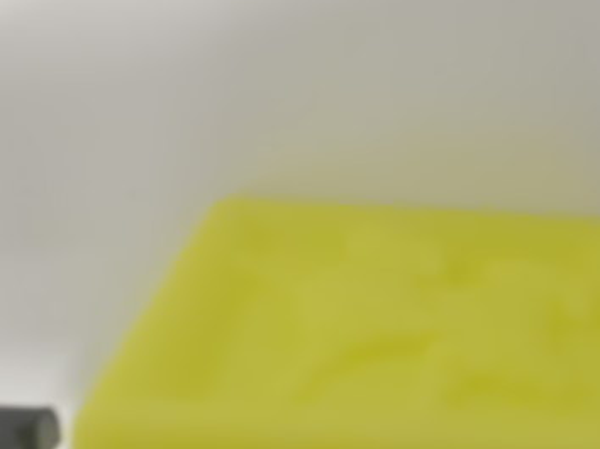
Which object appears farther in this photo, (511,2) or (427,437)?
(511,2)

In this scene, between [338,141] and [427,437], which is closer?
[427,437]

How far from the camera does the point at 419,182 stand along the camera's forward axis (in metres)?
0.114

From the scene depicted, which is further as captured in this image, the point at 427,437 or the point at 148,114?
the point at 148,114

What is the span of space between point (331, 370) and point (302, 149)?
0.045m

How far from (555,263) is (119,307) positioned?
0.061m

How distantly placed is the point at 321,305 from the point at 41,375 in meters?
0.061

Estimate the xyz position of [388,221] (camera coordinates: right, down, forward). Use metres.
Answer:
(0.011, 0.000, 0.110)

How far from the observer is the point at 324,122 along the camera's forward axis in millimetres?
113

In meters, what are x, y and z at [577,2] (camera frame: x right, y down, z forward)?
(0.035, -0.028, 0.104)

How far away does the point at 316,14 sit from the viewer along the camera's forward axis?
10.9 centimetres

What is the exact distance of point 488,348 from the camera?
8.1 centimetres

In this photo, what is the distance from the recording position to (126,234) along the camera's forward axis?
0.122 meters

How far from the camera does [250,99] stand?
0.113 metres

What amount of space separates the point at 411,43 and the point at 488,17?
0.010m

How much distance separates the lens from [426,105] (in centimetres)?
11.1

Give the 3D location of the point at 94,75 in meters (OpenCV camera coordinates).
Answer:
(-0.026, -0.019, 0.115)

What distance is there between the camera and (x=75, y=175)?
0.120 metres

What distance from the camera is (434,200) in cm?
11.5

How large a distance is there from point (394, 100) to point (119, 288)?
47mm
